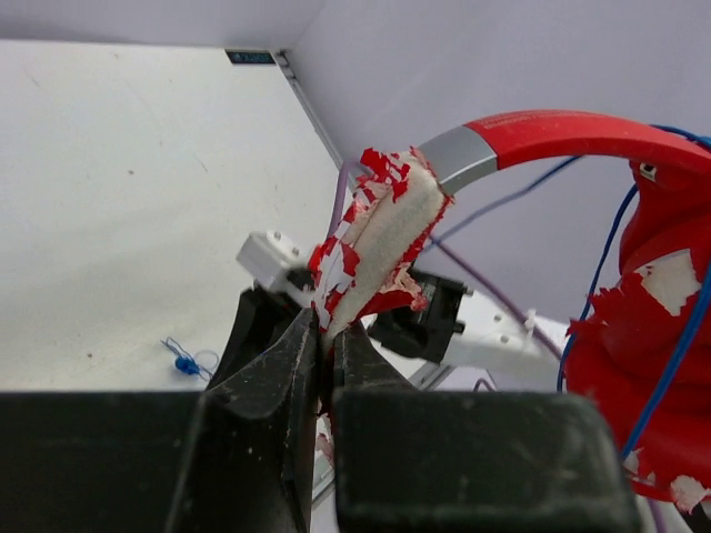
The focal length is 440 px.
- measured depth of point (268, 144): 79.5 cm
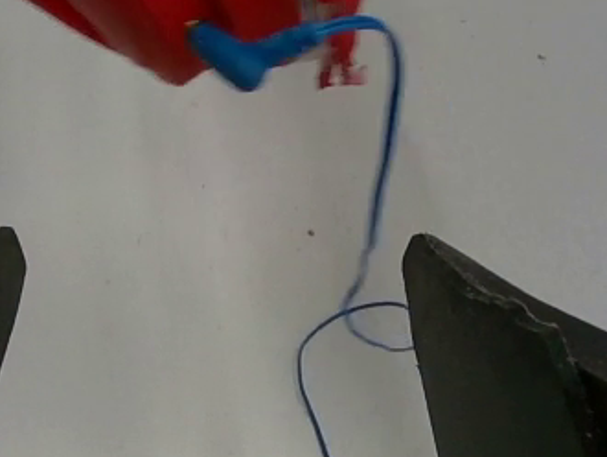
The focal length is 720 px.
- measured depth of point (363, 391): 43.1 cm
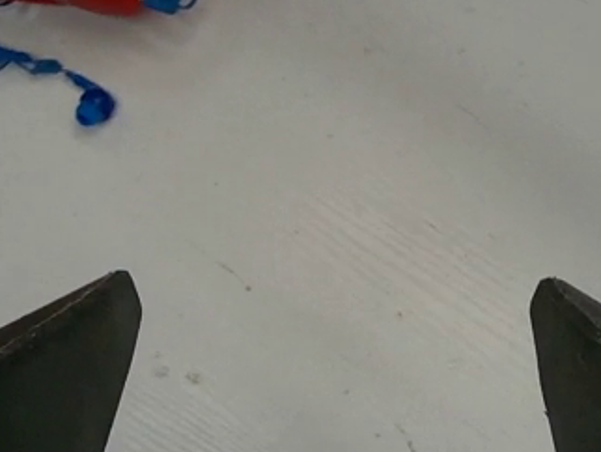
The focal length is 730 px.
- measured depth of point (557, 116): 35.5 cm
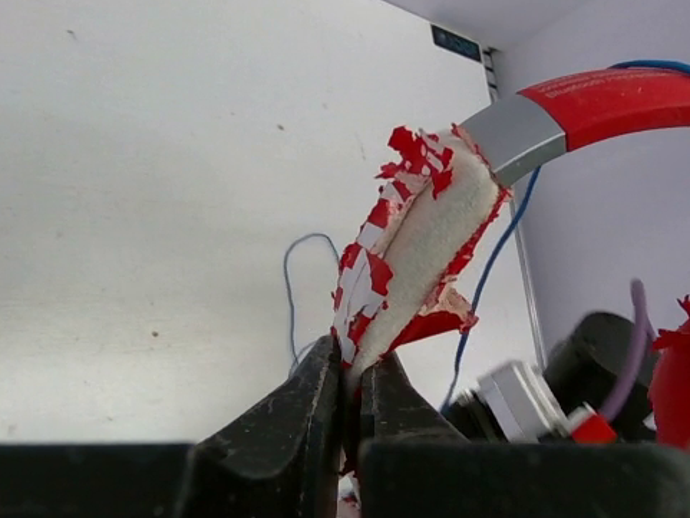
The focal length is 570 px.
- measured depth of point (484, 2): 80.9 cm
